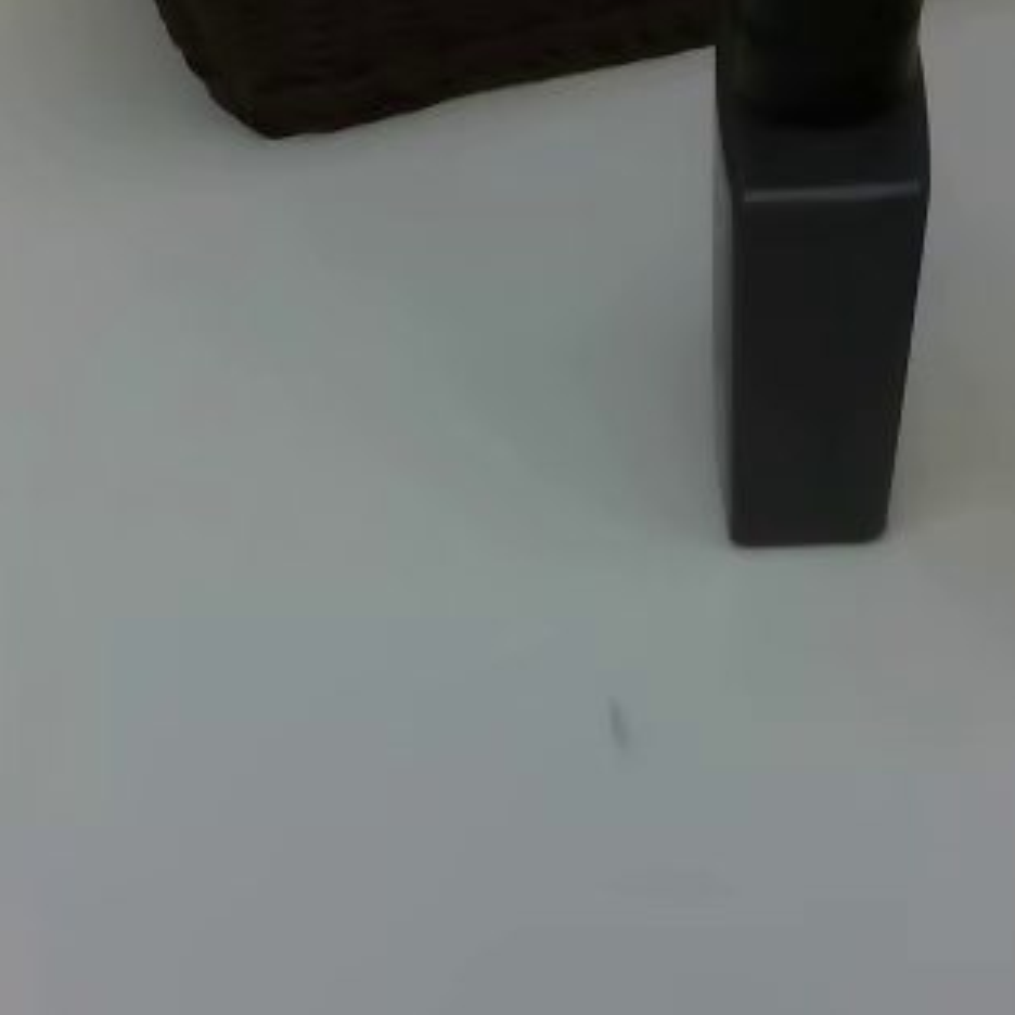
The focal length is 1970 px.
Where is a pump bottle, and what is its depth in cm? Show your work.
Pixel: (827, 271)
Edge pixels: (723, 165), (928, 165)
Apparent span = 928 - 723 = 205 px
True span ≈ 3.5 cm
Depth = focal length × true span / apparent span = 1970 × 3.5 / 205 = 33.6 cm
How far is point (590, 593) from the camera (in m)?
0.424
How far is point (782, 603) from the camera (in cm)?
41.8
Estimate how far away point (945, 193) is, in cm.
48.1
